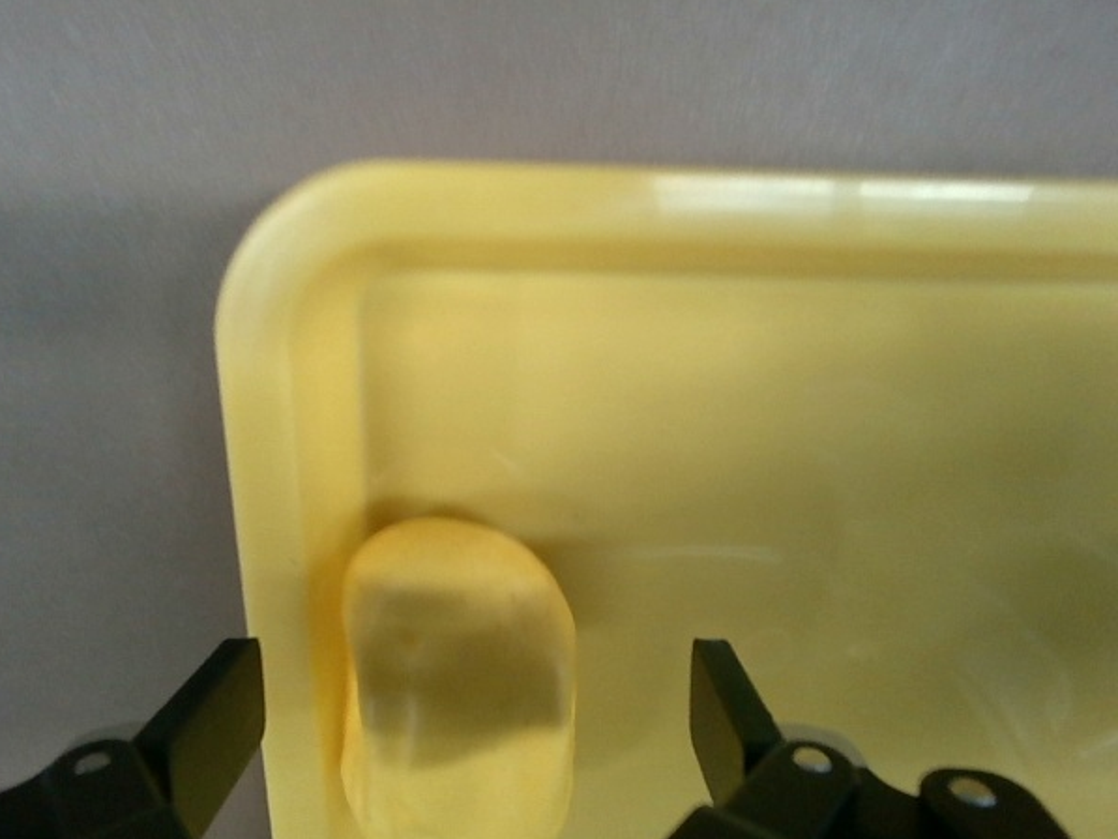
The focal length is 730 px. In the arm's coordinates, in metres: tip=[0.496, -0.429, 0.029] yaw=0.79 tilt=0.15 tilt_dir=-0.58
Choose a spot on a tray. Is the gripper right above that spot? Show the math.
Tray: pixel (791, 418)
Where the gripper would land: (479, 677)
Error right in the picture ≈ 0.082 m
Error up in the picture ≈ 0.051 m
Picture right, in the arm's axes = (cos(yaw), sin(yaw)) = (cos(0.79), sin(0.79)) = (0.704, 0.710)
Picture up, in the arm's axes = (-sin(yaw), cos(yaw)) = (-0.710, 0.704)
Move = error right × picture right + error up × picture up = 0.082 × (0.704, 0.710) + 0.051 × (-0.710, 0.704) = (0.022, 0.094) m
Goal = tip + move = (0.496, -0.429) + (0.022, 0.094) = (0.518, -0.335) m
Distance to move = √(0.022² + 0.094²) = 0.097 m
Lined up (within 0.02 m)? 0.097 ≥ 0.02, so no
